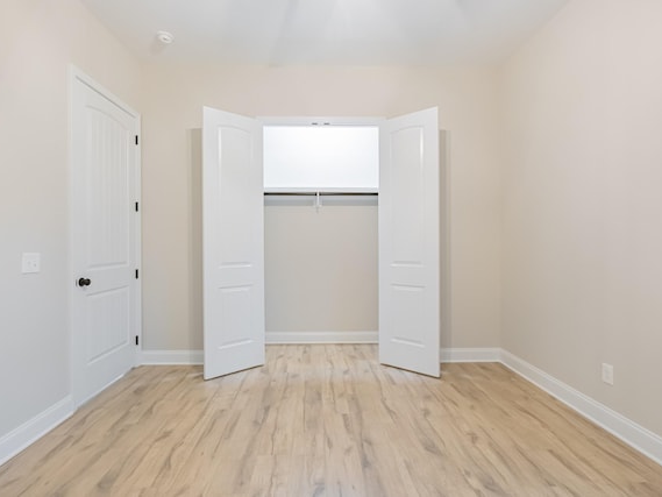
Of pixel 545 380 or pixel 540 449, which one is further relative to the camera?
pixel 545 380

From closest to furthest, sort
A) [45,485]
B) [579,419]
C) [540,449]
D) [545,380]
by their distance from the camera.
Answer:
1. [45,485]
2. [540,449]
3. [579,419]
4. [545,380]

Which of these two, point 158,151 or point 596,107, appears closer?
point 596,107

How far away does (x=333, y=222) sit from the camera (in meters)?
4.35

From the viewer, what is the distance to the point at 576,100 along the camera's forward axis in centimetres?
267

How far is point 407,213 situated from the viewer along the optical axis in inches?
135

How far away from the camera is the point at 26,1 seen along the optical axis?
84.7 inches

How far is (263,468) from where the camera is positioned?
1.93 metres

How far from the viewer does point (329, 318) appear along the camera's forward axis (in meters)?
4.34

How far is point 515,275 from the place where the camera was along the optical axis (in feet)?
11.4

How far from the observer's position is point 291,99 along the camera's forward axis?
3.72 m

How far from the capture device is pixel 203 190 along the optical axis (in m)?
3.32

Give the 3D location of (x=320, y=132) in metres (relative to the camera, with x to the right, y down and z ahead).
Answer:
(-0.13, -1.38, 4.43)

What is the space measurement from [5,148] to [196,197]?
1.71 metres

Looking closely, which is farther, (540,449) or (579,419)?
(579,419)

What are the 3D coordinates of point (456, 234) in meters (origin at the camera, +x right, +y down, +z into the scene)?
(1.25, -0.14, 3.77)

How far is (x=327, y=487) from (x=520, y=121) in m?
3.26

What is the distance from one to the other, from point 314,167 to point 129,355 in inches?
108

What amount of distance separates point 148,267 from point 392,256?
92.4 inches

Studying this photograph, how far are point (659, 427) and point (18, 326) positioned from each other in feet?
11.6

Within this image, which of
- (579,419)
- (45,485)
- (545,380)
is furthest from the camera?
(545,380)

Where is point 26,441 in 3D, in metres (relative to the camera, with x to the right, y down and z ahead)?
(-1.75, 1.11, 2.12)

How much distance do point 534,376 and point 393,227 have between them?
1.71m
